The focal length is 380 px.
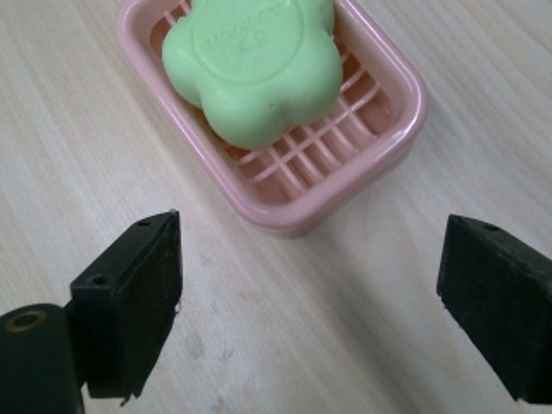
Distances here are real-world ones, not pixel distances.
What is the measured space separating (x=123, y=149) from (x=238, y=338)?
10.6cm

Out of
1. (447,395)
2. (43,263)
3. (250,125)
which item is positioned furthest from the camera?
(43,263)

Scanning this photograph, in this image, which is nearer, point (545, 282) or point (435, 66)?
point (545, 282)

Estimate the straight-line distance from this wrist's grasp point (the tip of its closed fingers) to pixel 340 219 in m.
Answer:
0.058

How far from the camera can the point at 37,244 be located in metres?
0.183

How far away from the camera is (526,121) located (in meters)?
0.162

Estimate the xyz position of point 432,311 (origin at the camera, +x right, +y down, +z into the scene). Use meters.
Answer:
(0.066, 0.044, 0.157)

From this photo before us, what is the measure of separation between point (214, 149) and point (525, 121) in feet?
0.438

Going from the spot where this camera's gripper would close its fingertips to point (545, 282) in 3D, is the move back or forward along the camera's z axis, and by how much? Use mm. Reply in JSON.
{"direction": "back", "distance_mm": 48}

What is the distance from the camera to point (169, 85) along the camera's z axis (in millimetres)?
151

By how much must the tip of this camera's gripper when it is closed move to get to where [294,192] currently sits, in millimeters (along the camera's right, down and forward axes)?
(0, -13, 47)

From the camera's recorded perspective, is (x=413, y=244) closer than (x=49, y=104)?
Yes

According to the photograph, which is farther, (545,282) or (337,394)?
(337,394)

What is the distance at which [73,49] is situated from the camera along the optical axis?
0.195 m

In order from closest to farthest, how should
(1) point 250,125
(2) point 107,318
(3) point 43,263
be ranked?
1. (2) point 107,318
2. (1) point 250,125
3. (3) point 43,263

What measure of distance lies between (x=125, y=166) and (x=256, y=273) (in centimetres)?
8.3

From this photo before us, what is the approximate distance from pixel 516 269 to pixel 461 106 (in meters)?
0.118

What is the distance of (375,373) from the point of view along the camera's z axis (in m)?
0.157

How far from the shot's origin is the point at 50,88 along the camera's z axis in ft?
0.635

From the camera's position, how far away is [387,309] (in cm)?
16.0

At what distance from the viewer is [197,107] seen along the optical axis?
0.151 meters

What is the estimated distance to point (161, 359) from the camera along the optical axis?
0.551 ft

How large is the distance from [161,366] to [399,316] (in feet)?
0.352

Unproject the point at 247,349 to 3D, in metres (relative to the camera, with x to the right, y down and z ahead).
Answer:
(-0.012, 0.063, 0.164)

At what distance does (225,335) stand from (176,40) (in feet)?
0.399

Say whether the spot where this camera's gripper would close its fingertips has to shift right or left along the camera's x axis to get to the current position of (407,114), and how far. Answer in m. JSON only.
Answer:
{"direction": "right", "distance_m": 0.040}

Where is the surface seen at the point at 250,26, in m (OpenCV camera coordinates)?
(-0.009, -0.062, 0.128)
